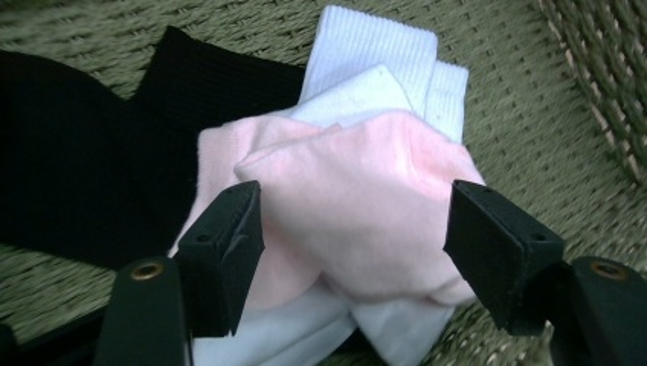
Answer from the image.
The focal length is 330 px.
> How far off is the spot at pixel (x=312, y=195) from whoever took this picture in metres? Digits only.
0.131
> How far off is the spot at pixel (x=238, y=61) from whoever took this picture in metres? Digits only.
0.178
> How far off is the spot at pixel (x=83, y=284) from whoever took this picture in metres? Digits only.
0.148
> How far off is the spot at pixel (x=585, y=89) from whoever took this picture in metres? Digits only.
0.239
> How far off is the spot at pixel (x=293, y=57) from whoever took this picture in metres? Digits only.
0.192
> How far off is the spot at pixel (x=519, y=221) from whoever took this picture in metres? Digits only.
0.075
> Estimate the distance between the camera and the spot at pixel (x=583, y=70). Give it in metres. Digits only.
0.236
